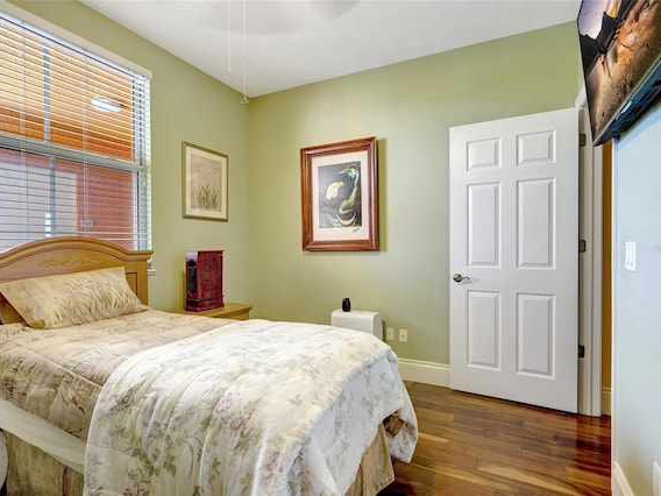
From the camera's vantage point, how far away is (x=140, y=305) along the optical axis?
2.34 m

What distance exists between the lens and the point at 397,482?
1744 millimetres

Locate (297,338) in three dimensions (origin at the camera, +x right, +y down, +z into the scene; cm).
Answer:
(-16, 43, 162)

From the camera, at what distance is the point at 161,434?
108 centimetres

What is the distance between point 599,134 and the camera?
1.64m

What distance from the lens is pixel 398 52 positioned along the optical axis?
3001 millimetres

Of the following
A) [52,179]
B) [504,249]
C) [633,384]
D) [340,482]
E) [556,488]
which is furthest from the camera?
[504,249]

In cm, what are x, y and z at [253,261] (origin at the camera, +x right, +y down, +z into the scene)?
(-89, 15, 391)

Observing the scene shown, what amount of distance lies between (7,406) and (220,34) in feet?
8.86

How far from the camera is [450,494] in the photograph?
1.66 m

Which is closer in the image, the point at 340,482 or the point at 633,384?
the point at 340,482

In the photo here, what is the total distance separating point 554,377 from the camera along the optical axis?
2.51m

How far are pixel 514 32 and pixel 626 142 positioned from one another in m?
1.70

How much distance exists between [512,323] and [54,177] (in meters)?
3.38

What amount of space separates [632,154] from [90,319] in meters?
2.88

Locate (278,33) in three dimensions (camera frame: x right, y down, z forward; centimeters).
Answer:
(-40, -166, 265)

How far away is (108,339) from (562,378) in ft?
9.53

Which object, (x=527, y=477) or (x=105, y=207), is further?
(x=105, y=207)

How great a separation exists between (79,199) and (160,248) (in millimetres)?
682

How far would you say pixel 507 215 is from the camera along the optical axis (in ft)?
8.72

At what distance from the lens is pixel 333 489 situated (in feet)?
3.11

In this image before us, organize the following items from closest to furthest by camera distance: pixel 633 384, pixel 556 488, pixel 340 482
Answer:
pixel 340 482
pixel 633 384
pixel 556 488

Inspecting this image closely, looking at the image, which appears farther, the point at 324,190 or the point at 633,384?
the point at 324,190
